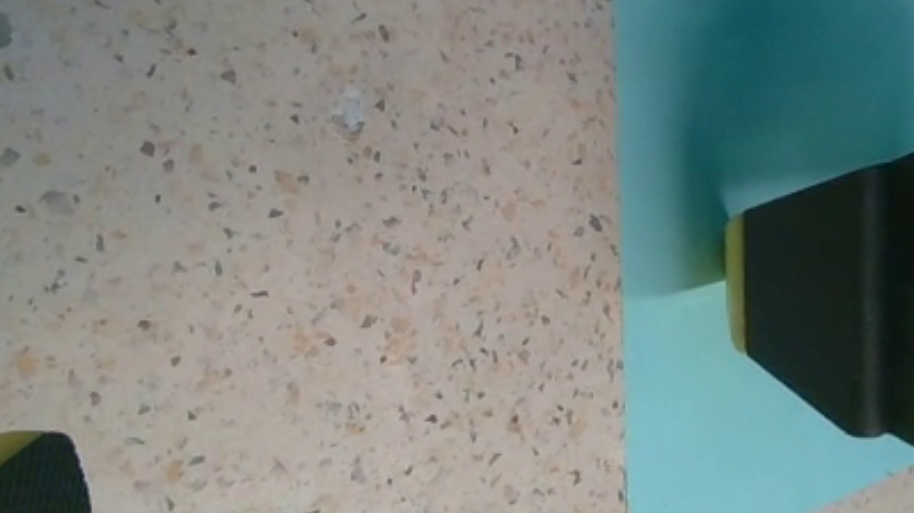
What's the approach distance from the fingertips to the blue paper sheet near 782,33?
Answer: Approx. 20 cm
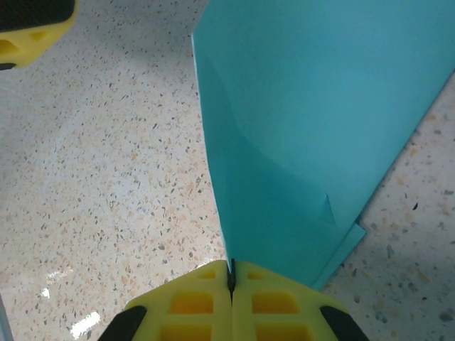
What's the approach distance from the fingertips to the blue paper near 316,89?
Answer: Approx. 6 cm
